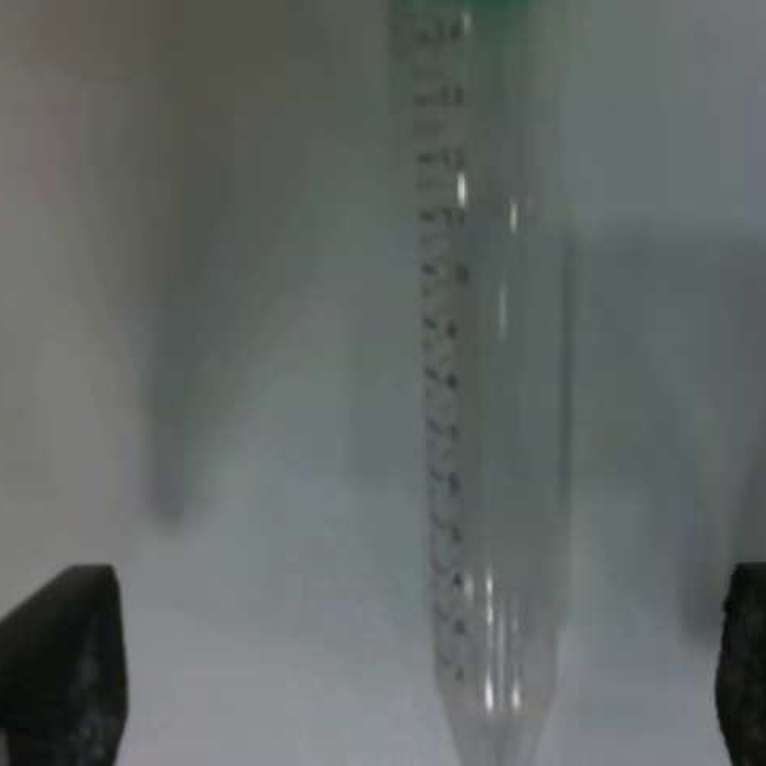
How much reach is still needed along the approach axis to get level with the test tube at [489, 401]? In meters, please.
0.014m

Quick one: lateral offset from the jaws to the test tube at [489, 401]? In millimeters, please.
11mm to the right

